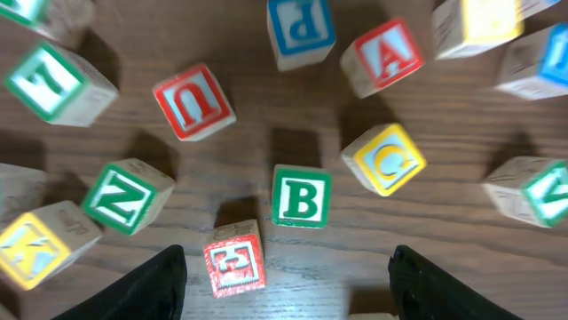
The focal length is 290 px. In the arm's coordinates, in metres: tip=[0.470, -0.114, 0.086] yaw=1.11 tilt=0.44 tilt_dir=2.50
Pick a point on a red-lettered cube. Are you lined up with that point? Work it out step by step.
Red-lettered cube: at (233, 248)
Spot straight below the gripper: (274, 221)
Error right in the image: about -0.022 m
Error up in the image: about -0.014 m
Image right, in the arm's axes = (cos(yaw), sin(yaw)) = (cos(1.11), sin(1.11)) = (0.445, 0.896)
Image up, in the arm's axes = (-sin(yaw), cos(yaw)) = (-0.896, 0.445)
Move = error right * image right + error up * image up = -0.022 * (0.445, 0.896) + (-0.014) * (-0.896, 0.445) = (0.003, -0.026) m
Target = tip + move = (0.470, -0.114) + (0.003, -0.026) = (0.473, -0.140) m
Length of the move = sqrt(0.003^2 + (-0.026)^2) = 0.026 m
Lined up (within 0.02 m)? 0.026 >= 0.02, so no
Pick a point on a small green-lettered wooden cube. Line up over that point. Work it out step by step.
Small green-lettered wooden cube: at (303, 182)
Spot straight below the gripper: (274, 221)
Error right in the image: about 0.014 m
Error up in the image: about 0.021 m
Image right, in the arm's axes = (cos(yaw), sin(yaw)) = (cos(1.11), sin(1.11)) = (0.445, 0.896)
Image up, in the arm's axes = (-sin(yaw), cos(yaw)) = (-0.896, 0.445)
Move = error right * image right + error up * image up = 0.014 * (0.445, 0.896) + 0.021 * (-0.896, 0.445) = (-0.013, 0.022) m
Target = tip + move = (0.470, -0.114) + (-0.013, 0.022) = (0.457, -0.092) m
Length of the move = sqrt((-0.013)^2 + 0.022^2) = 0.026 m
Lined up to begin with (within 0.02 m)? 0.026 >= 0.02, so no
